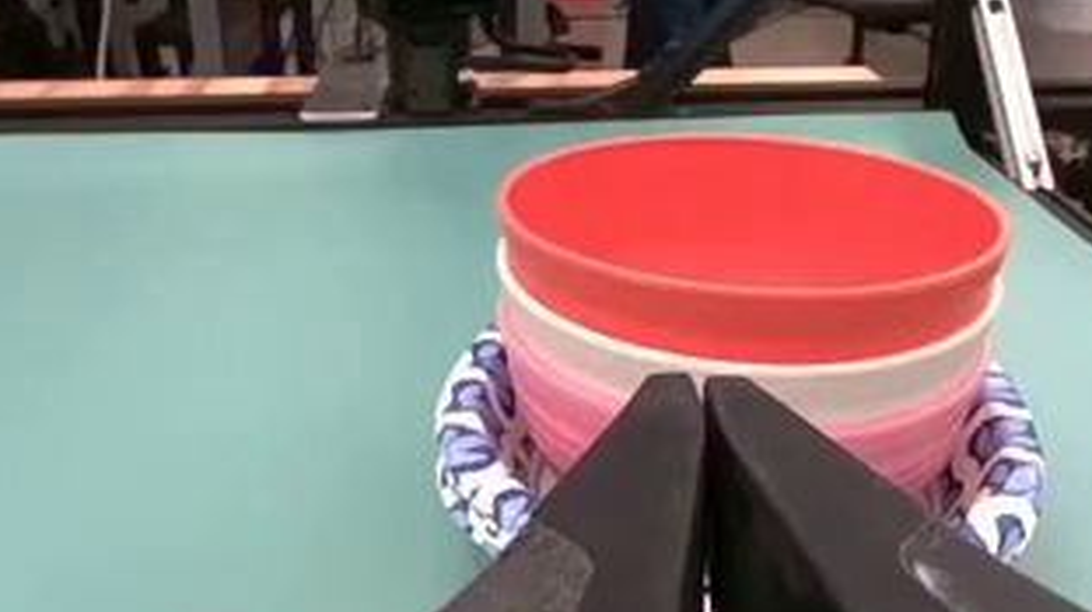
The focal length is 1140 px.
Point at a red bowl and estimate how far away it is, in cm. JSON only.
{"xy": [729, 246], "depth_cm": 40.9}
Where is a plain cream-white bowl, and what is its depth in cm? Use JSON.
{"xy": [852, 393], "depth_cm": 28.6}
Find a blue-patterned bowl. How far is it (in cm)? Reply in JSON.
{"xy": [495, 470], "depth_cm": 31.6}
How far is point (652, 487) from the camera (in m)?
0.080
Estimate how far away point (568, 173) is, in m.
0.383
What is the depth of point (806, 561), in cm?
7.0
